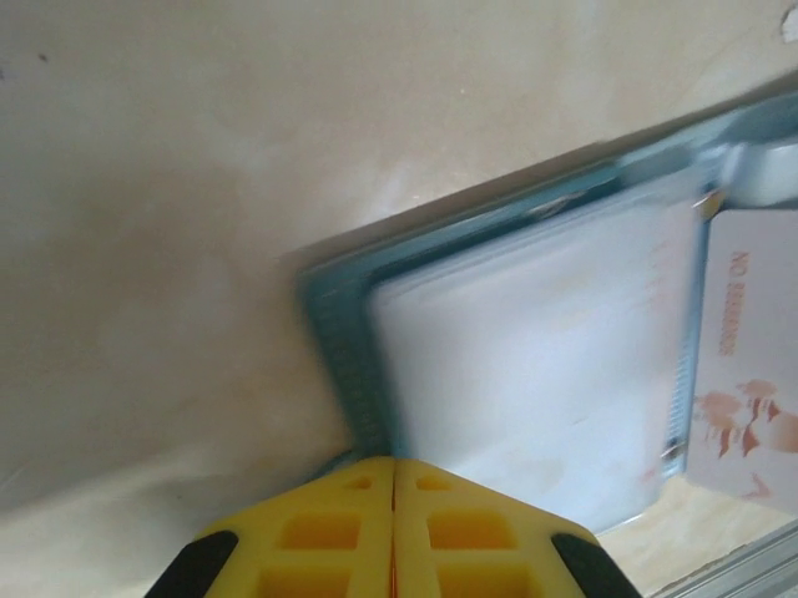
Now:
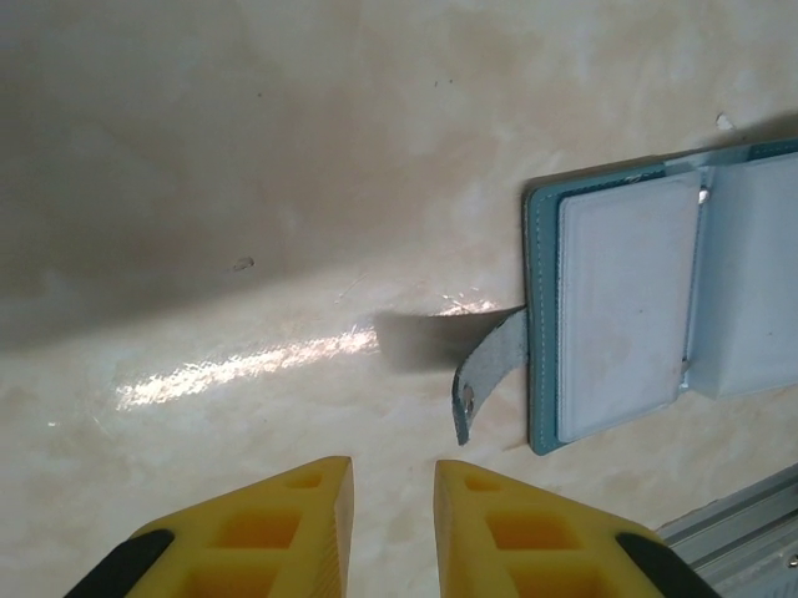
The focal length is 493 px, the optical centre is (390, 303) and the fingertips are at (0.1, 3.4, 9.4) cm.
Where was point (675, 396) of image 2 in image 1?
[654, 498]
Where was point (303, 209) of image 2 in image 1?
out of view
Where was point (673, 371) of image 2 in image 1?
[646, 476]
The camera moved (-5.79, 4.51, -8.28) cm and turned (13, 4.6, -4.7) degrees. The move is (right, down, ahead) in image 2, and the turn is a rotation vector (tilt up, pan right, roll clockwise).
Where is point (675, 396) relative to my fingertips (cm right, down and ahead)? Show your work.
In image 1: (654, 498)
Lens distortion: small
Corrected for the turn = (654, 498) rotated by (-13, -4.6, 4.7) degrees = (613, 654)
Disparity in y = 654 - 396 = 258 px
Pixels from centre = 654 - 303 = 351 px
Depth = (focal length * move down - pixels from centre * move ahead) / disparity = (493 * 4.51 - 351 * (-8.28)) / 258 = (2223.43 - (-2906.28)) / 258 = 5129.71 / 258 = 19.9 cm
Right of the camera = (x - centre x) * depth / focal length = (675 - 390) * 19.9 / 493 = 11.5 cm
Down from the camera = (y - centre y) * depth / focal length = (396 - 303) * 19.9 / 493 = 3.8 cm
Offset = (right, down, depth) - fingertips = (11.5, 3.8, 19.9) - (0.1, 3.4, 9.4) = (11.4, 0.4, 10.5) cm
If I closed now, would that point be between the fingertips? no
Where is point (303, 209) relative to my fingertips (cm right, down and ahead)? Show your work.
In image 1: out of view, so can't triangulate
Estimated depth ~ 13.3 cm
Right of the camera = (x - centre x) * depth / focal length = (303 - 390) * 13.3 / 493 = -2.3 cm
Down from the camera = (y - centre y) * depth / focal length = (209 - 303) * 13.3 / 493 = -2.5 cm
Offset = (right, down, depth) - fingertips = (-2.3, -2.5, 13.3) - (0.1, 3.4, 9.4) = (-2.4, -5.9, 3.9) cm
If I closed now, would that point be between the fingertips? no
